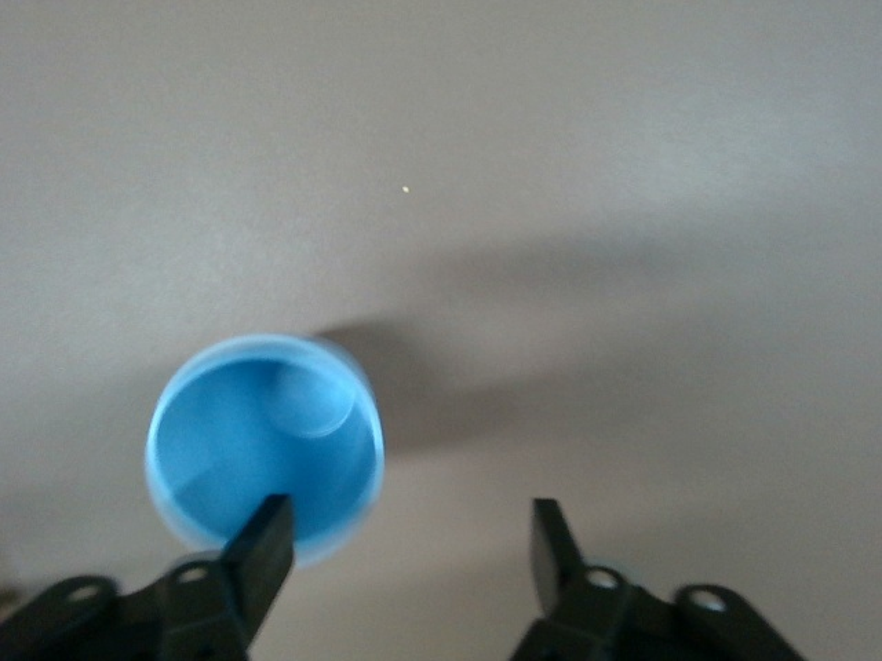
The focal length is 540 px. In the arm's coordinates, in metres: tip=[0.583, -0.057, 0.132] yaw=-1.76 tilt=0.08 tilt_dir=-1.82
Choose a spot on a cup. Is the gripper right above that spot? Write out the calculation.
Cup: at (261, 433)
Where the gripper would land: (407, 428)
Error right in the image ≈ -0.072 m
Error up in the image ≈ 0.008 m
Image right, in the arm's axes = (cos(yaw), sin(yaw)) = (cos(-1.76), sin(-1.76)) = (-0.188, -0.982)
Image up, in the arm's axes = (-sin(yaw), cos(yaw)) = (0.982, -0.188)
Move = error right × image right + error up × image up = -0.072 × (-0.188, -0.982) + 0.008 × (0.982, -0.188) = (0.021, 0.069) m
New position = tip + move = (0.583, -0.057) + (0.021, 0.069) = (0.604, 0.012) m
Length of the move = √(0.021² + 0.069²) = 0.072 m
Lined up (within 0.02 m)? 0.072 ≥ 0.02, so no
